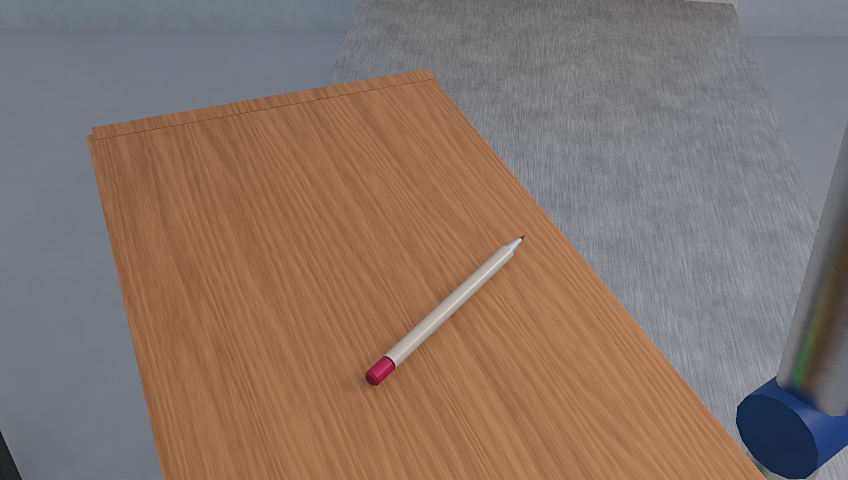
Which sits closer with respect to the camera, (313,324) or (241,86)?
(313,324)

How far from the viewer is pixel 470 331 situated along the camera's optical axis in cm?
37.7

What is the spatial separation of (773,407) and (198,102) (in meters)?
2.678

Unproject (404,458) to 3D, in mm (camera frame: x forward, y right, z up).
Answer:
(325, -7, -81)

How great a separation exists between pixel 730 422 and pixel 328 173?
77.9 centimetres

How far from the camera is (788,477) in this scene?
0.830 meters

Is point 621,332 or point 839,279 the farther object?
point 839,279

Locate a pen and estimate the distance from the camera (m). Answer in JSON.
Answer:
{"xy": [440, 314], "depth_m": 0.374}

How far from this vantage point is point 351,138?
48.8 centimetres

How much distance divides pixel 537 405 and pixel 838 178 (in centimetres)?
46.3

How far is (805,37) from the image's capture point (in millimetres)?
3714

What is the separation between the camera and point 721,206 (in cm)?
139.6

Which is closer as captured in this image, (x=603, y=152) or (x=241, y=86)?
(x=603, y=152)

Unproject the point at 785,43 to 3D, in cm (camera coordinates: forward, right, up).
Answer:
(366.5, 151.8, 82.5)

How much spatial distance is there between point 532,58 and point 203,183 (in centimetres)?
138.4

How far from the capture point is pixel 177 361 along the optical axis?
35.8 cm

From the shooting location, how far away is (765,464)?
0.849 meters

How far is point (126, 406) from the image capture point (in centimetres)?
208.9
